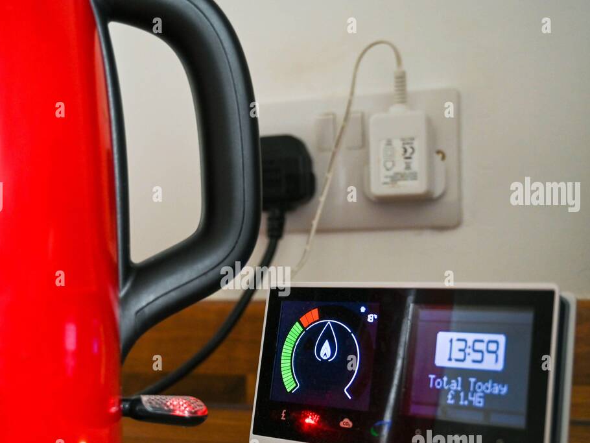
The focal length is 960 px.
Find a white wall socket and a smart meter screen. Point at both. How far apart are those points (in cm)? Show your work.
White wall socket: pixel (355, 159), depth: about 59.3 cm
Smart meter screen: pixel (407, 369), depth: about 41.8 cm
Offset in the image plane: about 11.9 cm
Depth offset = 59.3 - 41.8 = 17.5 cm
Total distance = sqrt(offset in the image plane^2 + depth offset^2) = sqrt(11.9^2 + 17.5^2) = 21.2 cm
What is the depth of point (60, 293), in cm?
37.2
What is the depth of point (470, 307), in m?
0.407
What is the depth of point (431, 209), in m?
0.577
